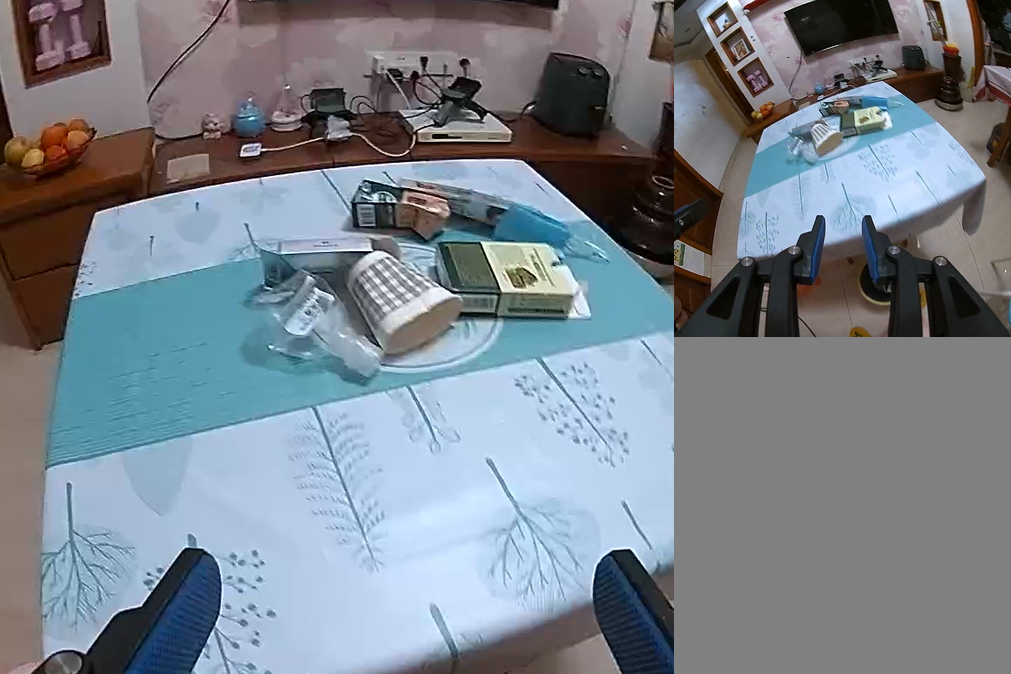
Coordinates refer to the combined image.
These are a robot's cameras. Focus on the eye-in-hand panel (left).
Need depth of the TV cabinet near x=386, y=144 from the camera. [inches] -> Roughly 62.1 in.
Which has the lower depth value, the green-and-cream box near x=508, y=278 or the table near x=403, y=485? -> The table.
Tell me the distance between the spot at pixel x=237, y=618 and the TV cabinet near x=386, y=144. [inches] -> Roughly 59.2 in.
distance camera the spot at pixel x=371, y=114
[inches] -> Roughly 70.2 in.
In terms of distance from the camera, does the spot at pixel x=237, y=618 exceed the spot at pixel x=172, y=427? Return a boolean. -> False
I'm trying to figure out how much farther back the spot at pixel x=314, y=293 is than the spot at pixel x=643, y=638. Any idea, in inches? -> Roughly 15.6 in.
